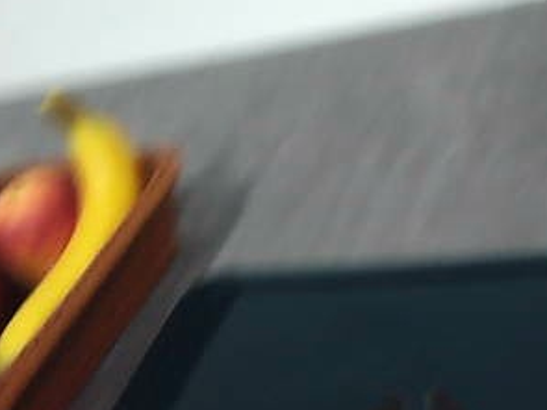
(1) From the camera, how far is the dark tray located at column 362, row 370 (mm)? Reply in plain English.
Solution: The dark tray located at column 362, row 370 sits about 444 mm away.
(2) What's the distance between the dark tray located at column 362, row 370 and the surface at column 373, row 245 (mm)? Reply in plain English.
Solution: That's roughly 107 mm.
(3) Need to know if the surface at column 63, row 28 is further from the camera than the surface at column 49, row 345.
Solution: yes
